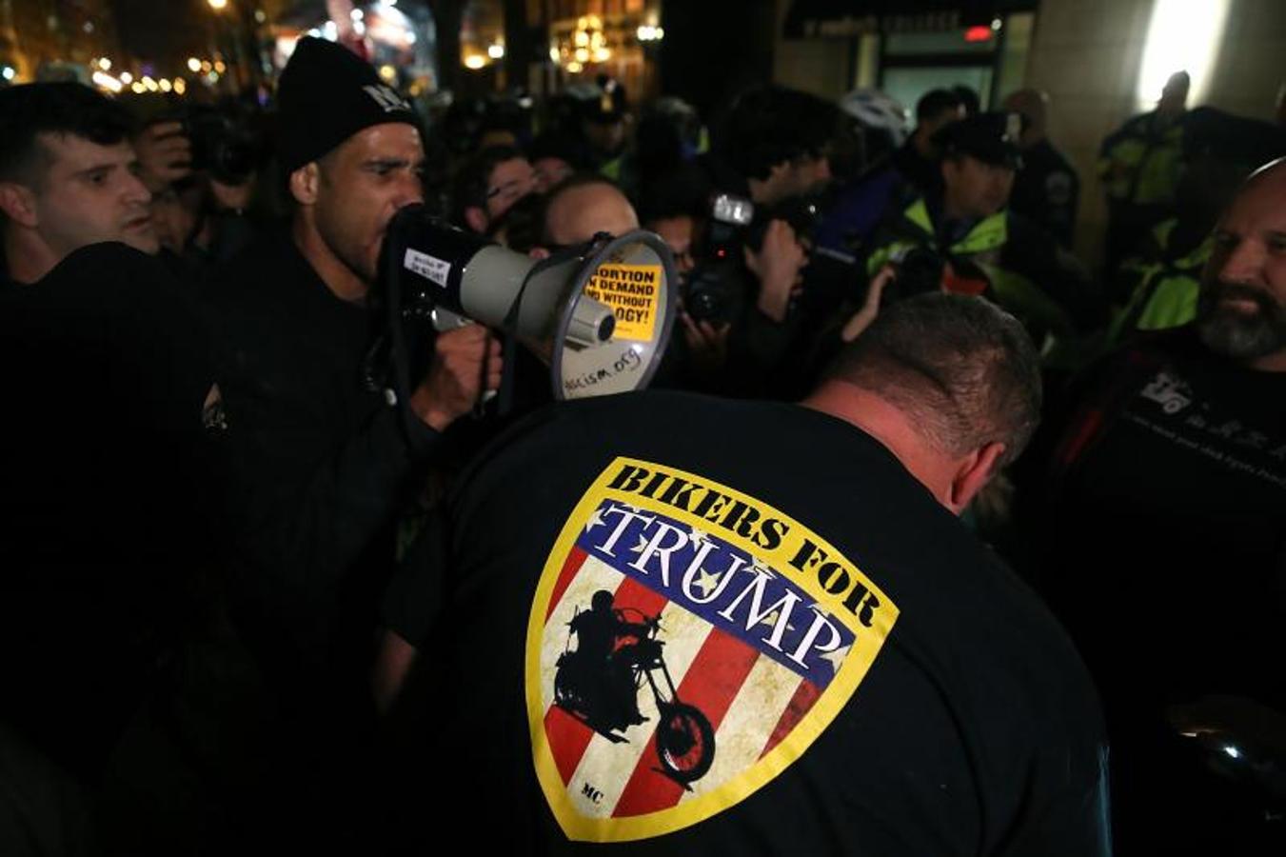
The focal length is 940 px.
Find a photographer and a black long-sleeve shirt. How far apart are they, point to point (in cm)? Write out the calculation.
Photographer: pixel (774, 246), depth ≈ 186.0 cm
Black long-sleeve shirt: pixel (310, 460), depth ≈ 124.3 cm
Offset in the image plane ≈ 80.5 cm
Depth offset = 186.0 - 124.3 = 61.7 cm
Distance = sqrt(offset in the image plane^2 + depth offset^2) = sqrt(80.5^2 + 61.7^2) = 101.4 cm
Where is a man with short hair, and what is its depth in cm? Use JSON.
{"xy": [757, 618], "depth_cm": 81.9}
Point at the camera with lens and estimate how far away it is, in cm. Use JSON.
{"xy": [719, 260], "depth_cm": 183.4}
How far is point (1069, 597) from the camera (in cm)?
143.5
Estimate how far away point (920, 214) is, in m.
2.256
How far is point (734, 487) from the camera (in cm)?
86.5
